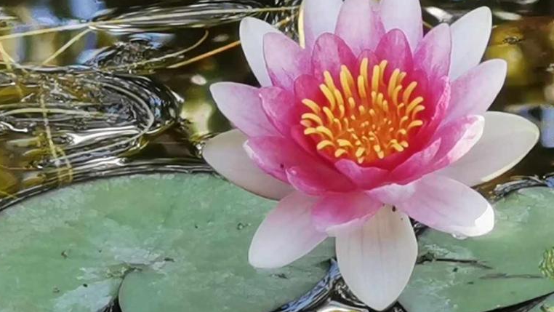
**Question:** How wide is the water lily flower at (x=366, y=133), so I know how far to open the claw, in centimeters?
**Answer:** 11.0 centimeters, roughly.

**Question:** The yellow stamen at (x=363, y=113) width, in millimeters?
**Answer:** 42 millimeters

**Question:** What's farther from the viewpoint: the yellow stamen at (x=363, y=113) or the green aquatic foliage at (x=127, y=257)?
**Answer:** The green aquatic foliage sits farther back.

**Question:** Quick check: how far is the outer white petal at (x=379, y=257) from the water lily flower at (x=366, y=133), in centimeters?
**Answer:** Around 4.4 centimeters, point to point.

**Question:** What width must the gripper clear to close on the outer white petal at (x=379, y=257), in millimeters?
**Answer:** Maybe 27 millimeters.

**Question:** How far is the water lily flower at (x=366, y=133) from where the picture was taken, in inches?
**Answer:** About 19.9 inches.

